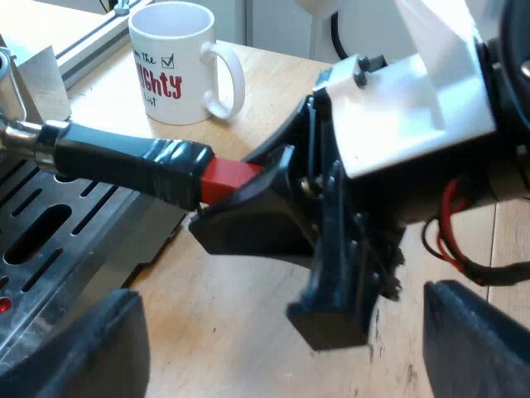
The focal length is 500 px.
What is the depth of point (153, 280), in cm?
37.7
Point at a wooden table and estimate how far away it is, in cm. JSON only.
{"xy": [231, 332], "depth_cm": 34.8}
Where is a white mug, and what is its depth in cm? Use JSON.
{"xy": [173, 62], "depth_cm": 46.9}
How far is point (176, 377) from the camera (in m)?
0.323
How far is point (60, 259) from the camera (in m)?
0.317
